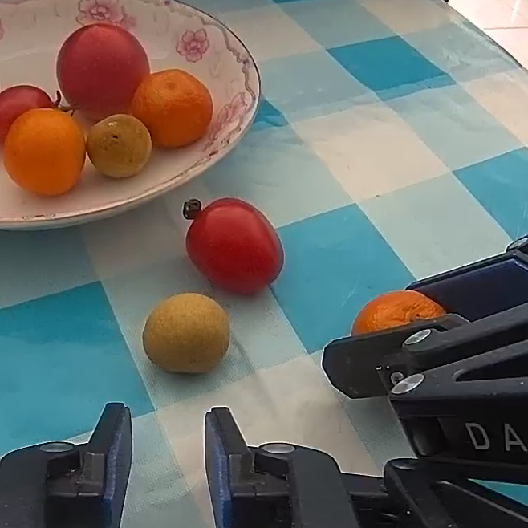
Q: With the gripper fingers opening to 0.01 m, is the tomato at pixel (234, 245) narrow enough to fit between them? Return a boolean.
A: false
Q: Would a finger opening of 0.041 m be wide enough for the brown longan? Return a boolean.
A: true
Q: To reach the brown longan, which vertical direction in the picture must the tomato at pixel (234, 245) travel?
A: down
